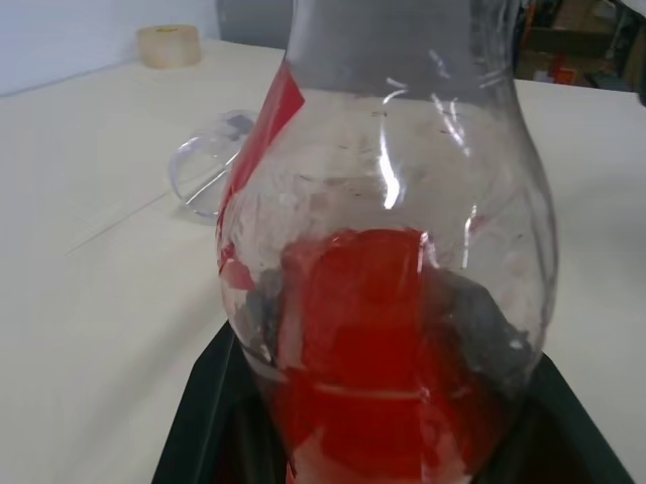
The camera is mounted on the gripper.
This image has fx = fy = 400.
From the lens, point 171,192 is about 316 mm away.
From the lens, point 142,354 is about 202 mm away.
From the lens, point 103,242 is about 274 mm away.
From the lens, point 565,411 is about 65 mm away.
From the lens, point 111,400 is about 183 mm away.
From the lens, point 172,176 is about 331 mm away.
